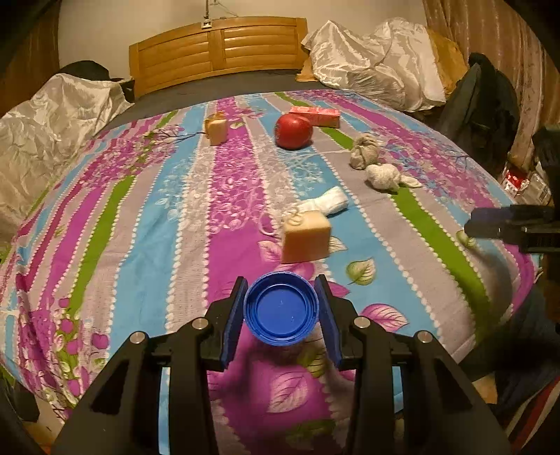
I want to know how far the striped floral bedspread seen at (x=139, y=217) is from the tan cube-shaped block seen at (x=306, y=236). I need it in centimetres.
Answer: 23.7
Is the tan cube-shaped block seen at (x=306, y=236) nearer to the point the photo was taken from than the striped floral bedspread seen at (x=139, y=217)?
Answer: Yes
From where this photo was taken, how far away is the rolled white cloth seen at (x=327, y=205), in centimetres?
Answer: 25.3
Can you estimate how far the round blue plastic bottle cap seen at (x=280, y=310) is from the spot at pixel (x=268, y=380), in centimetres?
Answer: 6.6
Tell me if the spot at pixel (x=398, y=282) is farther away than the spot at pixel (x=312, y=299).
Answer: Yes
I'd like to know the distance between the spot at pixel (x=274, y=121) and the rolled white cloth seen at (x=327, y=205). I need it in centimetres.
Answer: 37.4
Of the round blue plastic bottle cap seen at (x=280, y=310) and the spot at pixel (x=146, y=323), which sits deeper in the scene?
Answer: spot at pixel (x=146, y=323)
